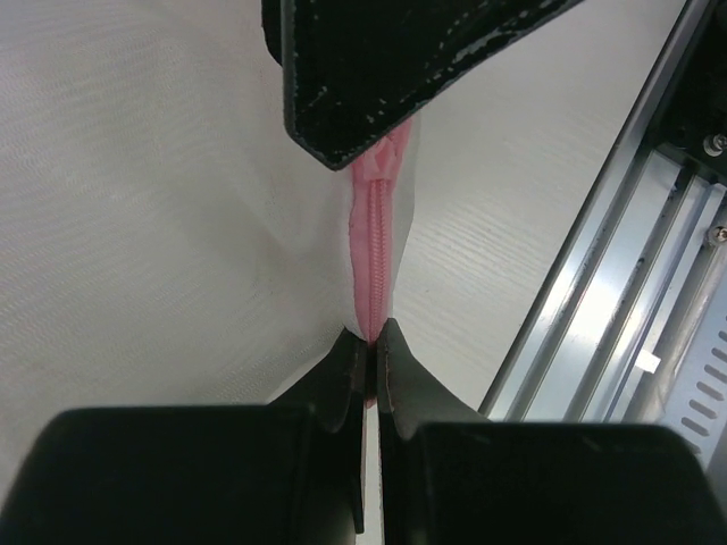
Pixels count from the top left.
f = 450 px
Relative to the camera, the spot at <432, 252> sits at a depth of 24.0 centimetres.
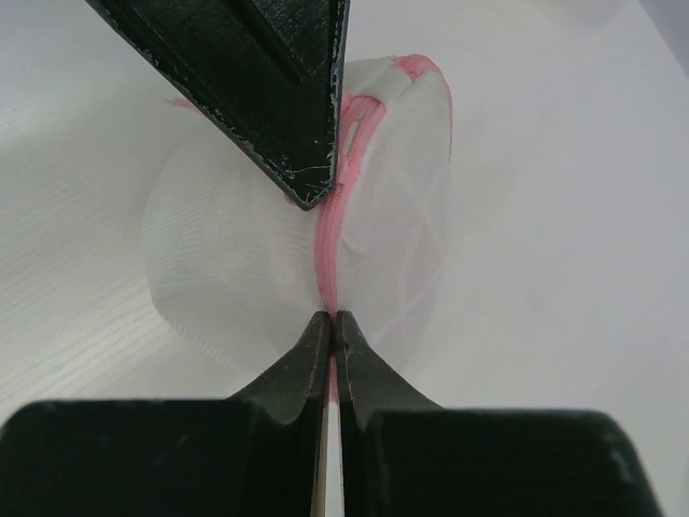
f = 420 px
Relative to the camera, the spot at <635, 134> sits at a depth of 43.7 centimetres.
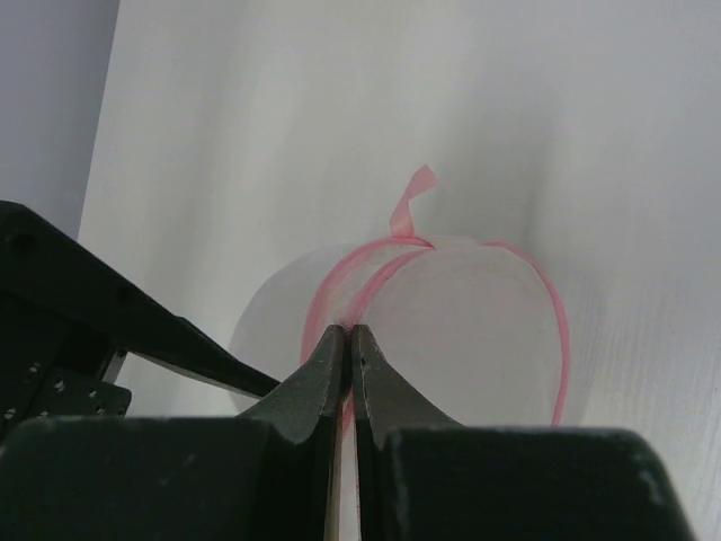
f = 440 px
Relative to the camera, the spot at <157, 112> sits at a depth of 54.6 centimetres.
